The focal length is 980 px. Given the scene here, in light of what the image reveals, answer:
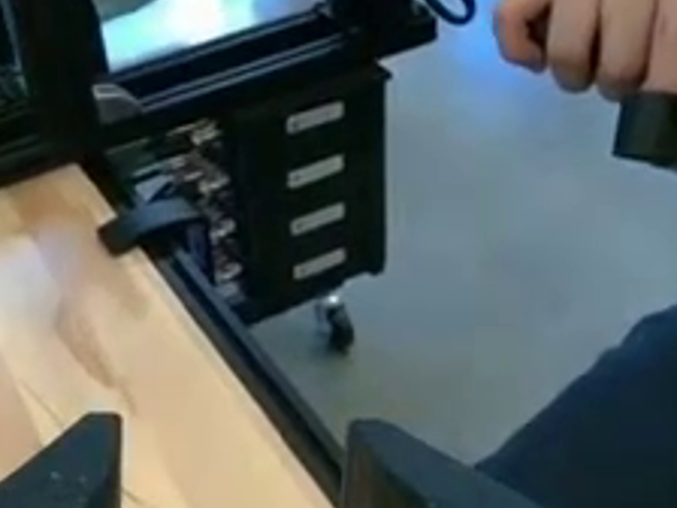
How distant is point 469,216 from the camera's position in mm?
1857

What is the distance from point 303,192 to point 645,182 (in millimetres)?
1293

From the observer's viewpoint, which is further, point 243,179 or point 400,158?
point 400,158

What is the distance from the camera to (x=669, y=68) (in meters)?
0.386

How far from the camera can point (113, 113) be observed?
665 millimetres

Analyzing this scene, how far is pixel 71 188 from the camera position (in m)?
0.636

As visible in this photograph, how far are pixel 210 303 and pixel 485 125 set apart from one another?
165.2cm

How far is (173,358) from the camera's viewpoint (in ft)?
1.629

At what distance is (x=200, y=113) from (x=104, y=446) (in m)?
0.615

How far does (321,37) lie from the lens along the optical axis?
2.443ft

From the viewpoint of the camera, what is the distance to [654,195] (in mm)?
1887

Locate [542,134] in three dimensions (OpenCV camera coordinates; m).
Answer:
(0.391, -0.235, 2.078)

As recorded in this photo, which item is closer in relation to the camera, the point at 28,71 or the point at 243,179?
the point at 28,71

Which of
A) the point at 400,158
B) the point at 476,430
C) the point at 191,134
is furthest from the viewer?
the point at 400,158

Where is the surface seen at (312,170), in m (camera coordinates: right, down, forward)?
(-0.023, -0.062, 0.752)

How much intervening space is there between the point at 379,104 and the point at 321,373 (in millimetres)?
832

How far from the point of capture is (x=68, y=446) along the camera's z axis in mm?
90

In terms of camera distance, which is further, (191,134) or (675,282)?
(675,282)

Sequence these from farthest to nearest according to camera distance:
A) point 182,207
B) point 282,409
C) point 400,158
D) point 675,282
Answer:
point 400,158 > point 675,282 > point 182,207 > point 282,409

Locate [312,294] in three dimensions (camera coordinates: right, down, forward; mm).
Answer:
(-24, 33, 802)

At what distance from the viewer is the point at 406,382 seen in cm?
151.5

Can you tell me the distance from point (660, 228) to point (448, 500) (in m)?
1.800

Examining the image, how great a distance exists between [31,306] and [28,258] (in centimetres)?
4.7
